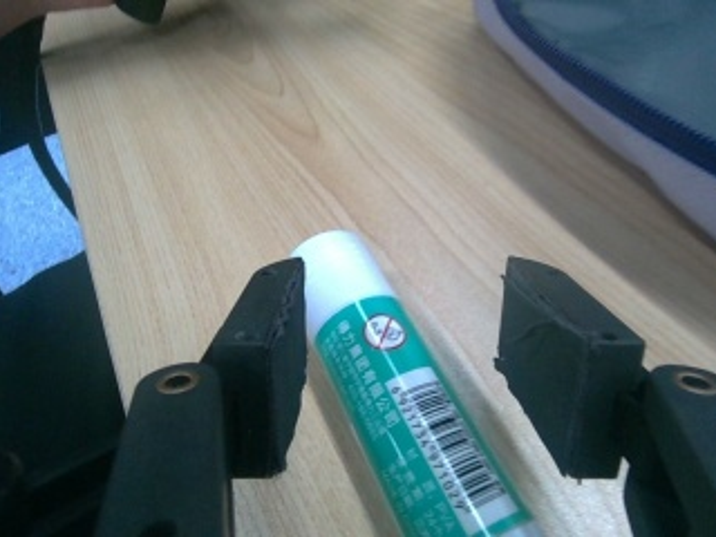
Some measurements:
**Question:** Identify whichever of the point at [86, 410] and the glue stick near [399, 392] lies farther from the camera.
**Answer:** The point at [86, 410]

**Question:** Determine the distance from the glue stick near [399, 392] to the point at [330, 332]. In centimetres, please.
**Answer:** About 2.1 centimetres

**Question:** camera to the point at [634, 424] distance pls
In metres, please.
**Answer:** About 0.069 metres

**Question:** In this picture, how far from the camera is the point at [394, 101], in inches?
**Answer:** About 8.1 inches

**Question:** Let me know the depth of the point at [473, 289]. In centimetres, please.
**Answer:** About 14.3 centimetres

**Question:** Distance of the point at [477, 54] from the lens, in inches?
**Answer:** About 8.6 inches

